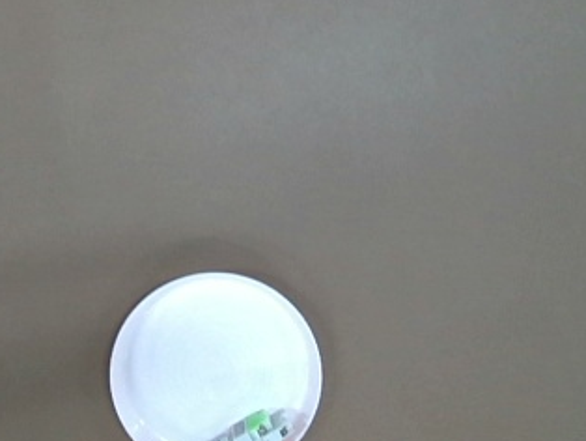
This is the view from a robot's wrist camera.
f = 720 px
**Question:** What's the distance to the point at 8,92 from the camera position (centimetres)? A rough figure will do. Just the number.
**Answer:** 60

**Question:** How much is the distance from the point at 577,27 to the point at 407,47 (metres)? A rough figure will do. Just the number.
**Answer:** 0.15

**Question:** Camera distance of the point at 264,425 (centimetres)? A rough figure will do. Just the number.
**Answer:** 63

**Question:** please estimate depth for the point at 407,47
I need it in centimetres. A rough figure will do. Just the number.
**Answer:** 63

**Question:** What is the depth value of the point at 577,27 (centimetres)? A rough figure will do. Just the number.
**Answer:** 65

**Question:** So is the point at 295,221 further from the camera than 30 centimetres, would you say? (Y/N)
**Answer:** Y

